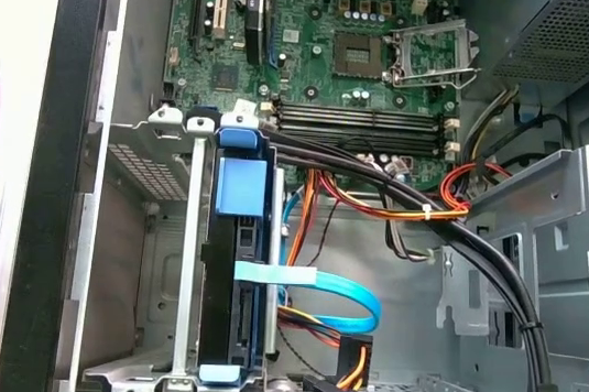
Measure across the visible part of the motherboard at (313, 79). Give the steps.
Actual size ≈ 24.9 cm
Edge pixels: (164, 79), (466, 79)
Apparent size = 466 − 164 = 302 px
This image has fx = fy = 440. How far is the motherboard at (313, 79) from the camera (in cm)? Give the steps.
Distance = focal length × actual size ÷ apparent size = 440 × 24.9 ÷ 302 = 36.3 cm
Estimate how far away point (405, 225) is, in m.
0.36
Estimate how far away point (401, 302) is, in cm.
35.7
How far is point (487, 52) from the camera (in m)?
0.34
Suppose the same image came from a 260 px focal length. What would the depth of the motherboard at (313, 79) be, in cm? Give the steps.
Distance = focal length × actual size ÷ apparent size = 260 × 24.9 ÷ 302 = 21.4 cm
